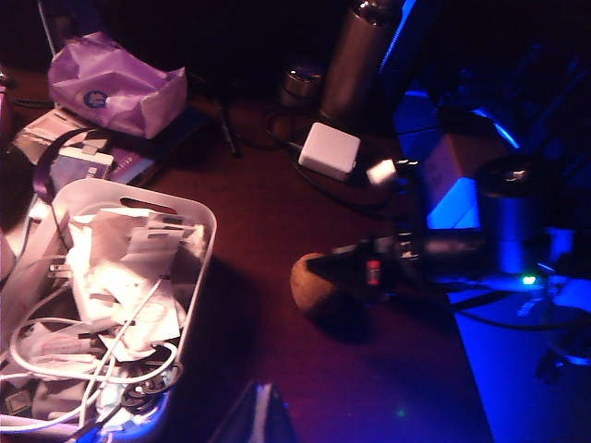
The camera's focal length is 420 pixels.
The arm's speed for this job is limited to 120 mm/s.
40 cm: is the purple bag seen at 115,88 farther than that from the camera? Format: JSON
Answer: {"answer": true}
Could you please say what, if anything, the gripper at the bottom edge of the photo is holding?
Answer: Nothing that can be seen
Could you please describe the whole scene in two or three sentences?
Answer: A dimly lit, cluttered desk holds a bin full of cables and packaging on the left, with a soft purple package behind it. A rounded brown object sits near the middle beside a dark mechanical device, and a bottle and a white power adapter are further back. Blue light falls across the right side.
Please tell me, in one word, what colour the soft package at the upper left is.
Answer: Purple
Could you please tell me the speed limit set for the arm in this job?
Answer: 120 mm/s
